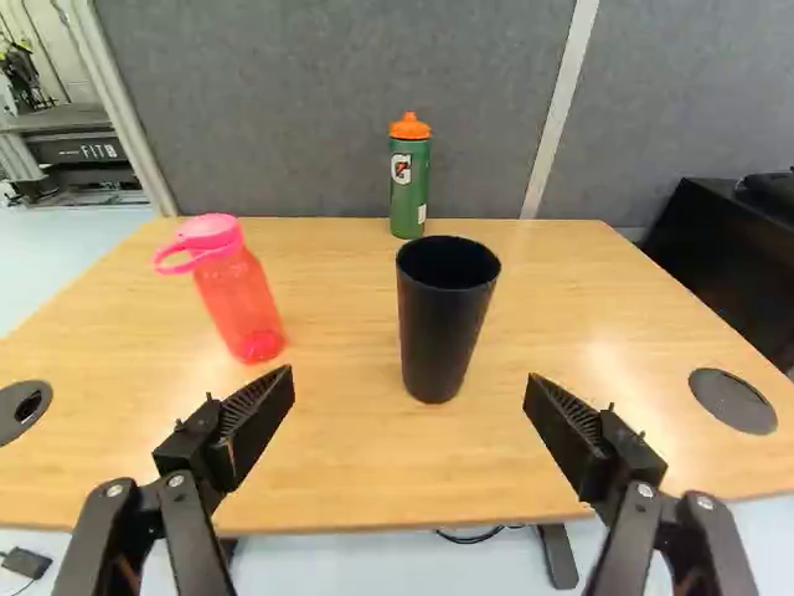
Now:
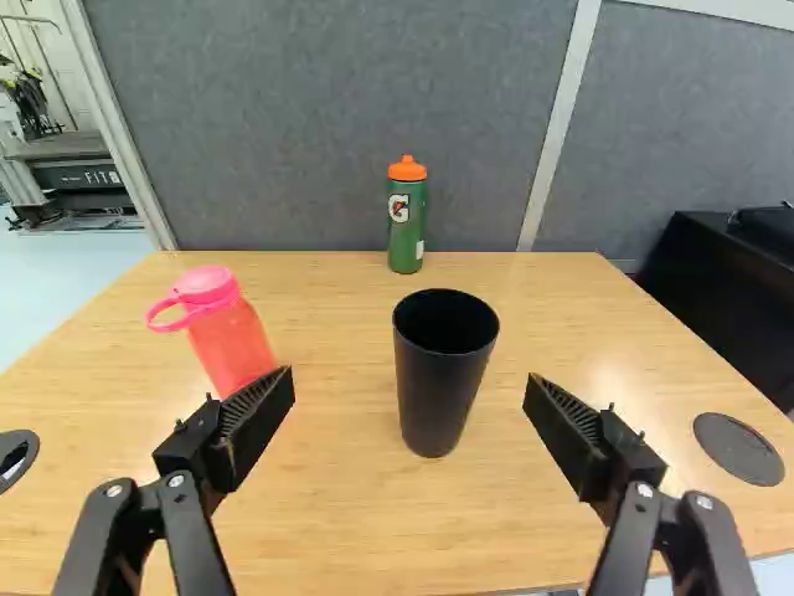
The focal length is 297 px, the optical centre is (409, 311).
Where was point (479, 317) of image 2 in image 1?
[481, 259]
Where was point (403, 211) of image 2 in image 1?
[406, 172]
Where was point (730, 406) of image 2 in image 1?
[725, 362]
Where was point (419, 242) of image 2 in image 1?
[422, 206]
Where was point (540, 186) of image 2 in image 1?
[545, 149]
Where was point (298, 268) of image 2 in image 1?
[299, 233]
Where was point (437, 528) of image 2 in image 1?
[437, 464]
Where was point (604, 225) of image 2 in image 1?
[610, 191]
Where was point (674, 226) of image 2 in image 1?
[680, 193]
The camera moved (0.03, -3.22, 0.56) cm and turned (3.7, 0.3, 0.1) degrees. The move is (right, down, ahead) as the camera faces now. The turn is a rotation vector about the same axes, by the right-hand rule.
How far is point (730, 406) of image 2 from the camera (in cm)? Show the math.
Same point in image 1: (725, 362)
Lens distortion: too large to triangulate
Depth ≈ 38.0 cm
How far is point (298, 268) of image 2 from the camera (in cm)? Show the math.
Same point in image 1: (299, 233)
Lens distortion: small
With the camera's turn undone = (299, 233) rotated by (-3.7, -0.3, -0.1) degrees = (299, 253)
Parallax in y = 253 - 268 = -15 px
Pixels from centre = 253 - 311 = -58 px
Depth = (focal length × move down - pixels from centre × move ahead) / parallax = (297 × (-3.22) - (-58) × 0.56) / (-15) = (-956.34 - (-32.48)) / (-15) = -923.86 / (-15) = 61.6 cm
